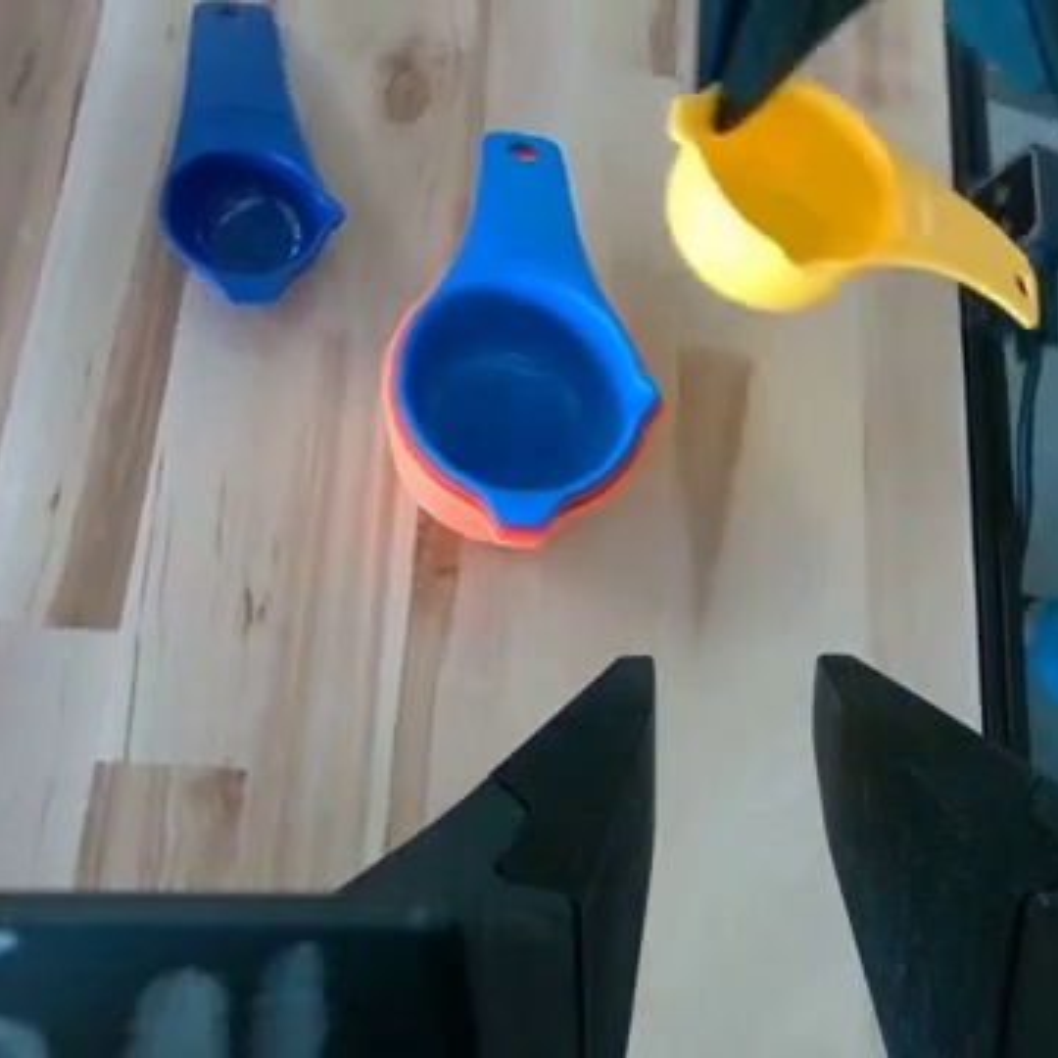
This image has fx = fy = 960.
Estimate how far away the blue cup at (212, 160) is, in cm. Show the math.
Actual size ≈ 4.8 cm
Edge pixels: (166, 177), (299, 130)
Size in the image = √((299 - 166)² + (177 - 130)²) = 141 px
Depth = focal length × actual size / size in the image = 960 × 4.8 / 141 = 32.7 cm
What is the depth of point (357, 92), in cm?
37.0
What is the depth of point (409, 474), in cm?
30.4
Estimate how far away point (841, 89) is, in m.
0.44
